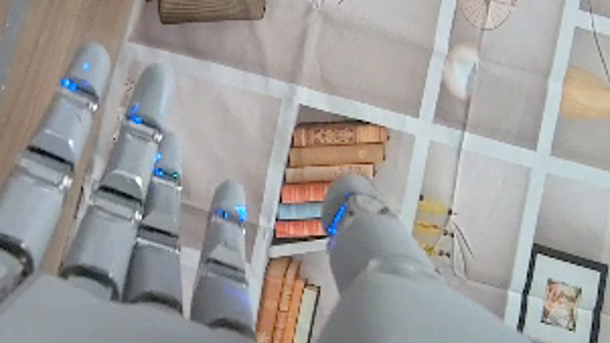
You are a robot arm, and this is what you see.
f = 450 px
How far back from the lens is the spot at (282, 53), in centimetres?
52.9 centimetres.
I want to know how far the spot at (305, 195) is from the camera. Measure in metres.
0.524 metres.
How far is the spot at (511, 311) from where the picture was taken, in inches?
23.1 inches.
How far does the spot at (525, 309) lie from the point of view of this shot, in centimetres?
59.1 centimetres.
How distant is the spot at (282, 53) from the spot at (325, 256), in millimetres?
217 millimetres.
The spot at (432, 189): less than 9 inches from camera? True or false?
False.
